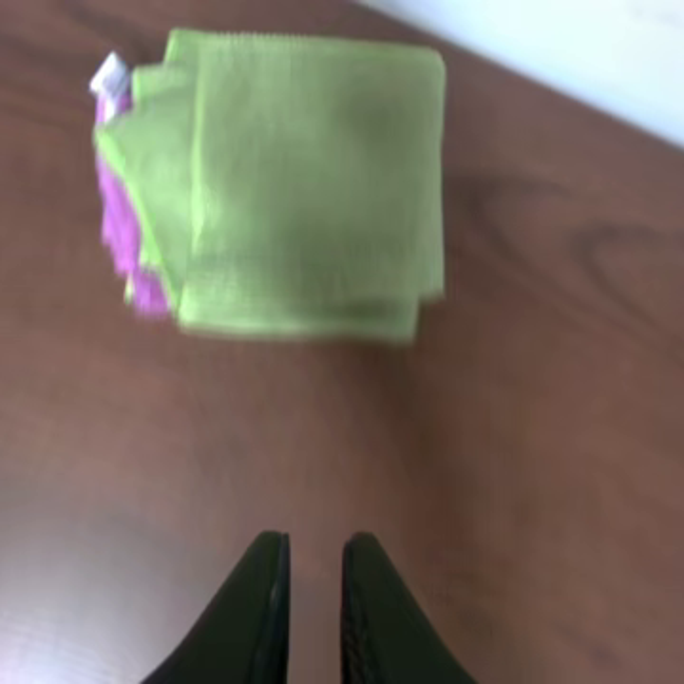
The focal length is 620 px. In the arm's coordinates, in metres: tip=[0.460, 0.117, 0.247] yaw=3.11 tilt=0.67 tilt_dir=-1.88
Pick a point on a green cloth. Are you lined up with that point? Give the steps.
Green cloth: at (276, 141)
Where the gripper would land if it went straight down: (212, 485)
Offset right in the picture ≈ 0.020 m
Offset up in the picture ≈ 0.163 m
Picture right, in the arm's axes = (cos(yaw), sin(yaw)) = (cos(3.11), sin(3.11)) = (-1.000, 0.032)
Picture up, in the arm's axes = (-sin(yaw), cos(yaw)) = (-0.032, -1.000)
Move = offset right × picture right + offset up × picture up = 0.020 × (-1.000, 0.032) + 0.163 × (-0.032, -1.000) = (-0.025, -0.162) m
Target = tip + move = (0.460, 0.117) + (-0.025, -0.162) = (0.435, -0.045) m
Length of the move = √((-0.025)² + (-0.162)²) = 0.164 m
Lined up (within 0.02 m)? 0.164 ≥ 0.02, so no
